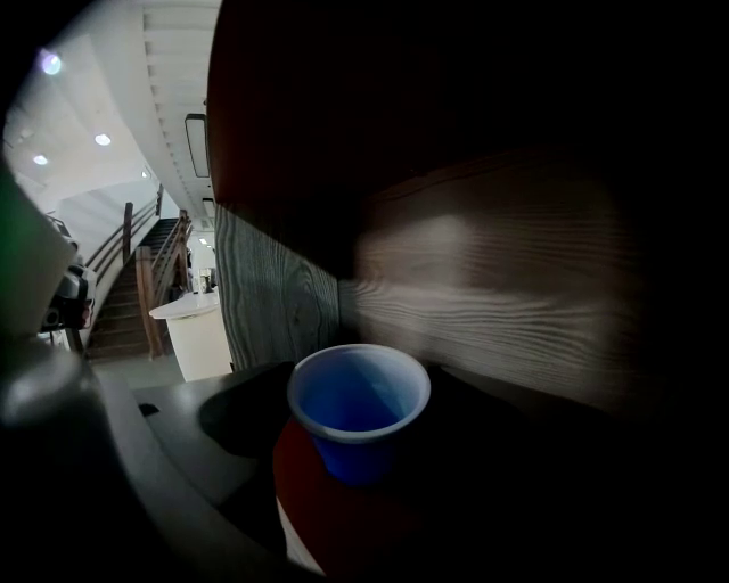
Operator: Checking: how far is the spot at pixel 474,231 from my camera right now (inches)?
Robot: 3.8 inches
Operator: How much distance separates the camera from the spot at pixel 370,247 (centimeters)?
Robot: 17.1 centimeters
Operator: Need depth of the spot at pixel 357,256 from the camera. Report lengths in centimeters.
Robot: 19.0 centimeters
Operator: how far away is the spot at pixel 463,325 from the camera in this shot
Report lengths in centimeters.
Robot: 10.9 centimeters
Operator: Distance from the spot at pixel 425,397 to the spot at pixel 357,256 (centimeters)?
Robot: 15.4 centimeters
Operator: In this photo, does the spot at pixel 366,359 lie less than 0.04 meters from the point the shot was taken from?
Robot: no
